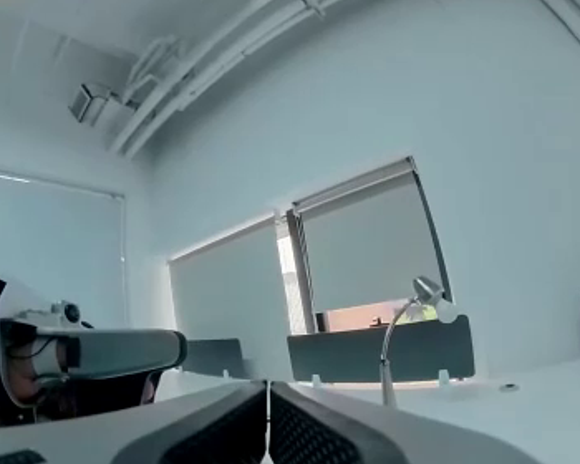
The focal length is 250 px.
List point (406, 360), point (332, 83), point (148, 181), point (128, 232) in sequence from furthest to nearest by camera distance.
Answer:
point (148, 181) → point (128, 232) → point (332, 83) → point (406, 360)

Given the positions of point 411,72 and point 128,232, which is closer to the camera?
point 411,72

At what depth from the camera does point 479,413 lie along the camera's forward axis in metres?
0.51

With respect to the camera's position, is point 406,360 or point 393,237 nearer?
point 406,360

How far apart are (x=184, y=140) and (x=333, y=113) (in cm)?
148.3

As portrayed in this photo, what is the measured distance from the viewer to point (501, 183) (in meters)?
0.85

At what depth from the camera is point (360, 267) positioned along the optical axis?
1299 mm

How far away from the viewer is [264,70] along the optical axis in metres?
1.76

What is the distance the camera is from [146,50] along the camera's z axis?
5.532ft

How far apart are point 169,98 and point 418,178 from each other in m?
1.93

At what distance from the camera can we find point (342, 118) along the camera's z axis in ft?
4.36

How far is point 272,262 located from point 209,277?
619 millimetres

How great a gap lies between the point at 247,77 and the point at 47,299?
2340mm

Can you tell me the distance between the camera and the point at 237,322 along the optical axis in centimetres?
162.1

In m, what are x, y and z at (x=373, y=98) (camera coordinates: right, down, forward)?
(0.441, -0.708, 1.240)

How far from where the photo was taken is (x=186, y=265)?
205.7 cm

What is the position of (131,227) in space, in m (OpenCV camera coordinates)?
(-1.467, -0.067, 2.088)

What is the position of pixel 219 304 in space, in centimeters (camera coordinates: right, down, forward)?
(-52.1, 52.9, 175.0)

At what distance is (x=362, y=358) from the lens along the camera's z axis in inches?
37.26

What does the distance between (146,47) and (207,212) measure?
6.292ft

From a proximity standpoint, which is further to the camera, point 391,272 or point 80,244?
point 80,244

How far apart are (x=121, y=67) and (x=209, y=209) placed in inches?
83.87

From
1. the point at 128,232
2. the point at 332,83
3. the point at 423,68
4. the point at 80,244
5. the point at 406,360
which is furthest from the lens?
the point at 128,232
